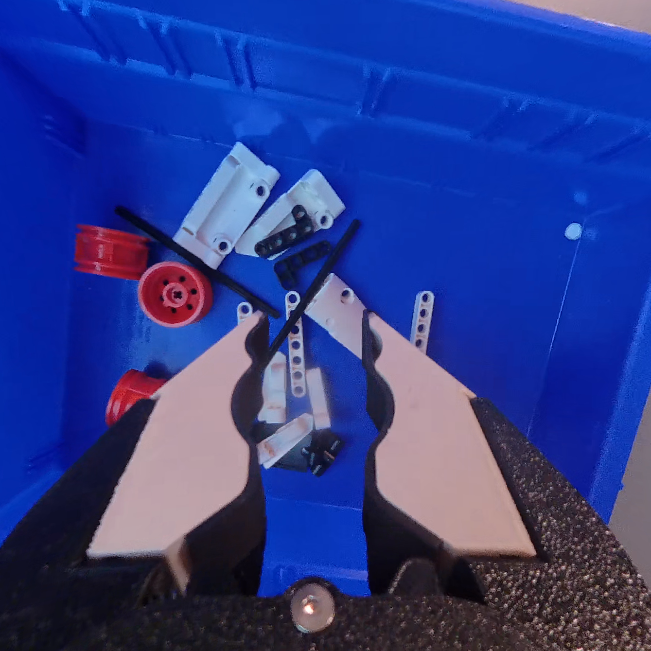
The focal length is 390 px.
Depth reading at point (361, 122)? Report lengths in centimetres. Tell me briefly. Seen from the camera, point (361, 122) lies at a depth of 16.4 cm.
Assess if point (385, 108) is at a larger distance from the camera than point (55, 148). No.
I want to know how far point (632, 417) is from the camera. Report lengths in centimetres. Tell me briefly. From the lens, point (632, 417) is about 17.6 cm away.
